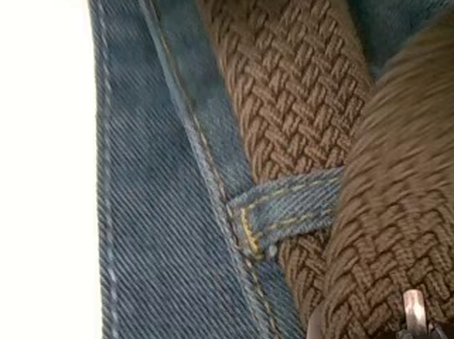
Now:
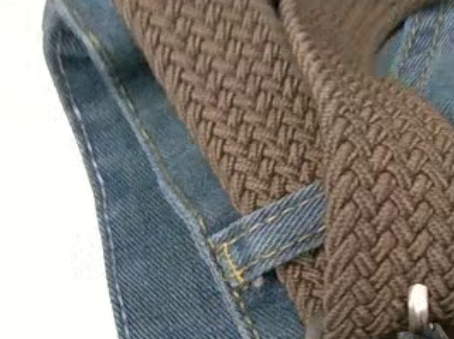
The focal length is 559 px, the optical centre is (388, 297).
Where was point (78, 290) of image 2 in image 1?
[46, 201]
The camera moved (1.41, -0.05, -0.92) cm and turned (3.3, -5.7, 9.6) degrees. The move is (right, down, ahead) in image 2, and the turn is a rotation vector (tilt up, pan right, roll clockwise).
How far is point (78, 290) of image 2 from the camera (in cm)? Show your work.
Same point in image 1: (46, 201)
Lens distortion: too large to triangulate
Estimated depth: about 16.1 cm
